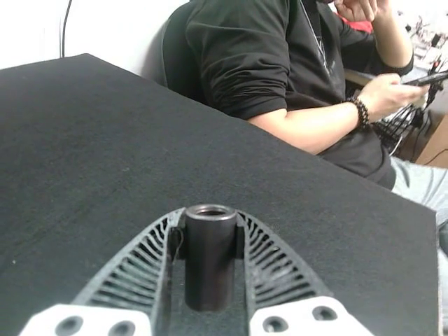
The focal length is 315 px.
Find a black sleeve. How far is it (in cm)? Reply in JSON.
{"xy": [211, 266], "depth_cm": 12.3}
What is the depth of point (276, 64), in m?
0.511
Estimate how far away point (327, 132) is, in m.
0.519
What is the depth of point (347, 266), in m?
0.270
